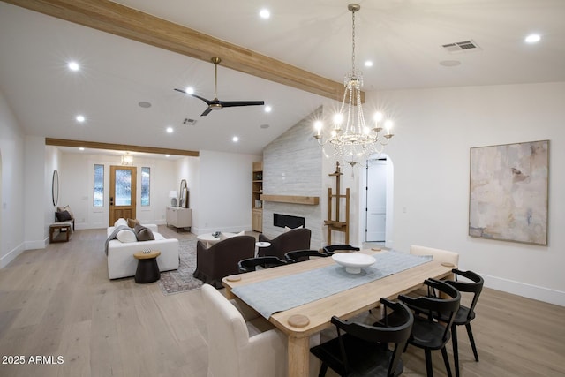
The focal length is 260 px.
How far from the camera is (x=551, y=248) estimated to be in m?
3.45

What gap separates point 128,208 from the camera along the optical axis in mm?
9727

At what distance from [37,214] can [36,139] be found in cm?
171

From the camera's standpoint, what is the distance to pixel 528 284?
3.62 metres

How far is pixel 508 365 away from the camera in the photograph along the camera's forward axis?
224cm

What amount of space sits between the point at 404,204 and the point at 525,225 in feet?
5.46

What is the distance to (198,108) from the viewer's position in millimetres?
5773

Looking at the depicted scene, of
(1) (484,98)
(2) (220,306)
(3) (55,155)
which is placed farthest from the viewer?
(3) (55,155)

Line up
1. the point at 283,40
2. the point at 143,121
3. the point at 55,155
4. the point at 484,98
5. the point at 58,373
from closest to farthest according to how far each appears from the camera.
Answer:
the point at 58,373 → the point at 283,40 → the point at 484,98 → the point at 143,121 → the point at 55,155

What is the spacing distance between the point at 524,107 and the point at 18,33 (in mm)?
6757

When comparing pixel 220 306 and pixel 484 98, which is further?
pixel 484 98

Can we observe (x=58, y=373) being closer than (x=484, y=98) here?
Yes

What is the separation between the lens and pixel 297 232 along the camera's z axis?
4598mm

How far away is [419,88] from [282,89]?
2.61m

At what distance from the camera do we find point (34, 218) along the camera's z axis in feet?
19.7

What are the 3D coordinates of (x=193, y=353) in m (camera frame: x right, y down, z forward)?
(-0.80, 1.50, 2.38)

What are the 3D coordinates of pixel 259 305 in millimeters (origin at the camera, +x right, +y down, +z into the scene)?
(-140, 728, 1624)

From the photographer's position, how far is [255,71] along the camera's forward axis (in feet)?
12.6

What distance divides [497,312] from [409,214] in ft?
6.38

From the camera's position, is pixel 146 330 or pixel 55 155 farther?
pixel 55 155

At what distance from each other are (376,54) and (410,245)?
10.7ft

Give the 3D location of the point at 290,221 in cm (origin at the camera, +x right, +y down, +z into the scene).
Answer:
(24, 92, 735)

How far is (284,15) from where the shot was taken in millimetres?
2713
